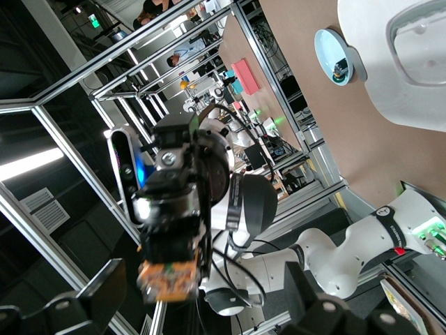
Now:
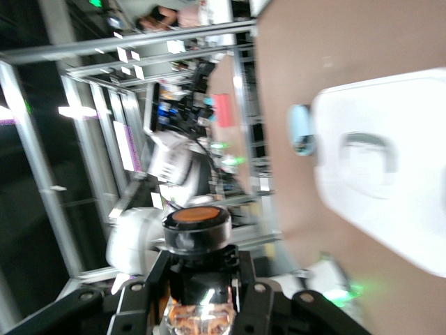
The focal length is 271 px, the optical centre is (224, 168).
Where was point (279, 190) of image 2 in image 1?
[329, 135]
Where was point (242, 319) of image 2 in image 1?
on the gripper
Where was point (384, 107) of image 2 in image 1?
out of view
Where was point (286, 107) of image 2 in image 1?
[311, 38]
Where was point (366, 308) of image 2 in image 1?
out of view
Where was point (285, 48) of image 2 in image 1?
out of view
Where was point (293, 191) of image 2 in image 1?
[347, 129]
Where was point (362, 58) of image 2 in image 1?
out of view
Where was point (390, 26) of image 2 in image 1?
out of view
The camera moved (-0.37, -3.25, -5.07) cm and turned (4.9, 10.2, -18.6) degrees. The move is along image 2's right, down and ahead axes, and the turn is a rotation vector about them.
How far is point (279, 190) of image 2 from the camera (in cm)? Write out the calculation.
Same point in image 1: (329, 135)
Lens distortion: small
With the camera's turn undone = (329, 135) rotated by (-4.9, -10.2, 18.6) degrees = (278, 185)
Parallax in y = 185 - 190 = -5 px, too small to triangulate
Estimated depth ≈ 140.7 cm
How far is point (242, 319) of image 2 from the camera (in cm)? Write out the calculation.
Same point in image 1: it moves with the camera, so can't triangulate
Estimated depth ≈ 9.0 cm
